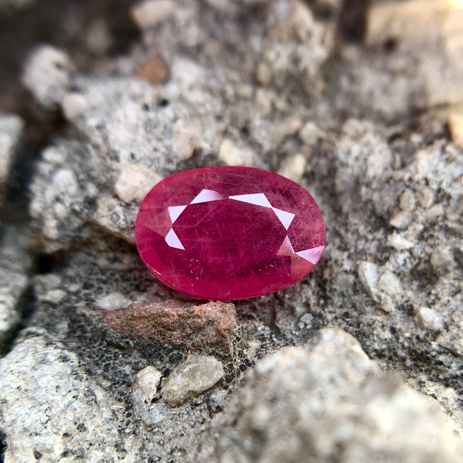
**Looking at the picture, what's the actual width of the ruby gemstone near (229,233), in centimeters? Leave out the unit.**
0.8

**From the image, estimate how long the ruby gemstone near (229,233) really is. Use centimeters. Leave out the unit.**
1.2

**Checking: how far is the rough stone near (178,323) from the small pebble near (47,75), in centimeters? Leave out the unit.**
2.2

